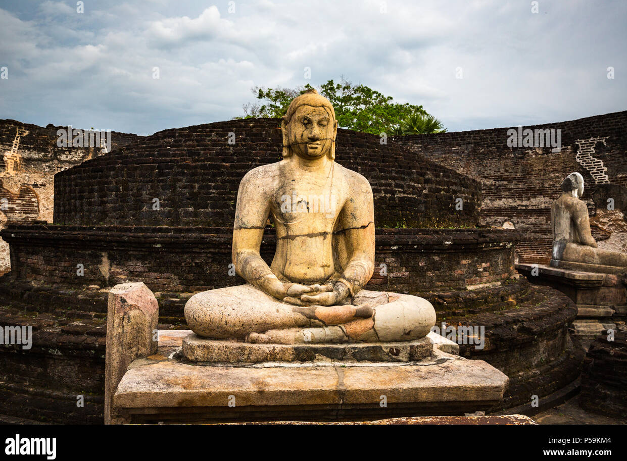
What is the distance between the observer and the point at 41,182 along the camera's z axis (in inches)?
535

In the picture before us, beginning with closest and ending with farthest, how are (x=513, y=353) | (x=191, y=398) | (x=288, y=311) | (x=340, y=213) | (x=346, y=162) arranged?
1. (x=191, y=398)
2. (x=288, y=311)
3. (x=340, y=213)
4. (x=513, y=353)
5. (x=346, y=162)

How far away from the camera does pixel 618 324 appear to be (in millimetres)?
8001

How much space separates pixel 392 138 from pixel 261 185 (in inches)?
553

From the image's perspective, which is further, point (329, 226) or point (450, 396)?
point (329, 226)

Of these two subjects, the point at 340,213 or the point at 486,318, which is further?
the point at 486,318

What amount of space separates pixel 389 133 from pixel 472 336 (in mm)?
19125

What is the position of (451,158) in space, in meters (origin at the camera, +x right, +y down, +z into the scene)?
(5.16, -2.70, 15.86)

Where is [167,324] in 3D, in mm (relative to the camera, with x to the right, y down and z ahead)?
(-1787, 1159, 5184)

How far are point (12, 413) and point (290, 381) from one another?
4039 mm

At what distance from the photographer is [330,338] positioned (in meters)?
2.97

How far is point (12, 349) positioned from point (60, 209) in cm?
330

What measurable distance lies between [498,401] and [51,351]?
15.1 ft

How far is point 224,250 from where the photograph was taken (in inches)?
215

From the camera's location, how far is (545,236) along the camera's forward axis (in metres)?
14.6

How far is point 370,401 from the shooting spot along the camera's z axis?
2.51m

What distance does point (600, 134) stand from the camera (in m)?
13.5

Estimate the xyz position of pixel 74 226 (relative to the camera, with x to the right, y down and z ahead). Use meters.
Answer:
(-3.44, -0.05, 6.04)

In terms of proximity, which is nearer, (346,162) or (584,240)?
(346,162)

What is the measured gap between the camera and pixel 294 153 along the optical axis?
3557mm

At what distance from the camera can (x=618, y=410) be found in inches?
199

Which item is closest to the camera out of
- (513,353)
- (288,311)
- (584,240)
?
(288,311)
